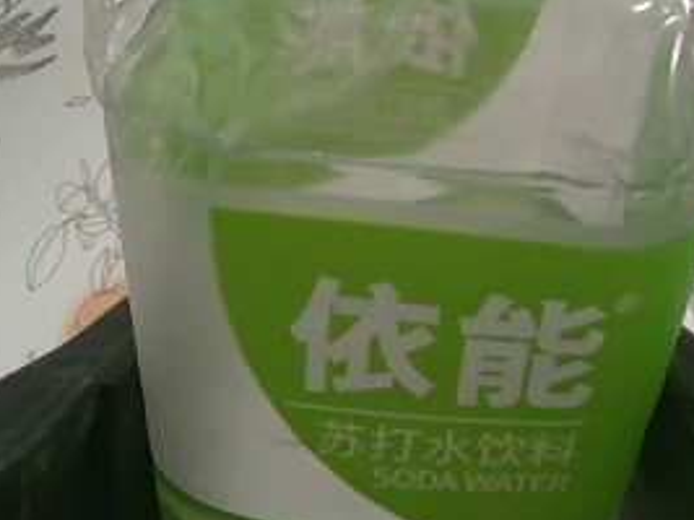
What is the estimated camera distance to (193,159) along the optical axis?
8.5 cm

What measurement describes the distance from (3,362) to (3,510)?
241mm

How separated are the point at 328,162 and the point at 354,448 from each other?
2.8 centimetres

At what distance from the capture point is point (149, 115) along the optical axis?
8.7 centimetres

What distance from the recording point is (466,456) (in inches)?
3.75

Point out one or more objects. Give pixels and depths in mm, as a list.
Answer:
- green-label bottle (422,185): 83 mm

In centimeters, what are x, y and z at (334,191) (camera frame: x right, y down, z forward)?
(-0.1, -0.6, 8.4)

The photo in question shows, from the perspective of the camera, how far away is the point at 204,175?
0.09 meters

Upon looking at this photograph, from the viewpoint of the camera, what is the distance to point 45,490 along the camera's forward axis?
0.09 metres

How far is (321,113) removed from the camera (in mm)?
85

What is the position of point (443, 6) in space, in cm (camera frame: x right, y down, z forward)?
(0.9, -2.3, 9.1)

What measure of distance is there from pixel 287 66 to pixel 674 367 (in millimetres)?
50

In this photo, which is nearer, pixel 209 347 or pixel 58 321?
pixel 209 347

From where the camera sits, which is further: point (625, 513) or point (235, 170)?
point (625, 513)

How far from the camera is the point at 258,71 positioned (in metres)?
0.09

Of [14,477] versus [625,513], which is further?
[625,513]

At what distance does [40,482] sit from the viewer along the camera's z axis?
84 millimetres

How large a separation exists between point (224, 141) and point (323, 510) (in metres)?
0.04
